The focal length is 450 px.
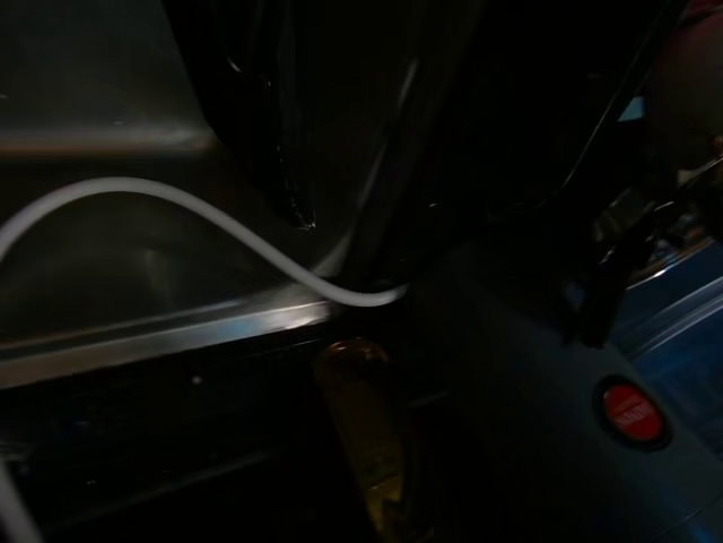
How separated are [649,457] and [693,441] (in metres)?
0.040

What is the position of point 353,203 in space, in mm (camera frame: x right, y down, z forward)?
(-6, -56, 325)

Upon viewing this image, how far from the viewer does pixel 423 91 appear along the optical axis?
0.247m

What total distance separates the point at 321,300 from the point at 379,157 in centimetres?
13.2

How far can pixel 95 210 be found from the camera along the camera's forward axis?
35.5cm

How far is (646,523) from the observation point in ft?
0.812

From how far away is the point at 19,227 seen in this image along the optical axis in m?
0.311

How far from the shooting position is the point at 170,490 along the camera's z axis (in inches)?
14.27

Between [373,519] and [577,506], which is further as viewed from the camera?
[373,519]

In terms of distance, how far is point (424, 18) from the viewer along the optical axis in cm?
22.9

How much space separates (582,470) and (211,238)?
1.022 feet

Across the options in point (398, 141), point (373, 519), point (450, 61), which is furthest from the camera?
point (373, 519)

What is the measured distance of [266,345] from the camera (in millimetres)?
373

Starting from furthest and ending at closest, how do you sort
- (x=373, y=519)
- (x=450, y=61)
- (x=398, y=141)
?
1. (x=373, y=519)
2. (x=398, y=141)
3. (x=450, y=61)

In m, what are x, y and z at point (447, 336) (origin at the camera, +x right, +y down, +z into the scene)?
(0.065, 0.042, 0.334)

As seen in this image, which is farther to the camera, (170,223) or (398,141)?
(170,223)

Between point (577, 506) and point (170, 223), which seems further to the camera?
point (170, 223)

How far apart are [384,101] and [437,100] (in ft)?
0.141

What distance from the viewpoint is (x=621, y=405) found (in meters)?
0.277

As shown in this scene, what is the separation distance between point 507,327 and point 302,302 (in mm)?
161

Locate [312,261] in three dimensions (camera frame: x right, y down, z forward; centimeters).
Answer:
(-3.9, -1.5, 35.9)

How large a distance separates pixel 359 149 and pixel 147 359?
8.41 inches

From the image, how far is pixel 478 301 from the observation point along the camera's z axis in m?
0.321
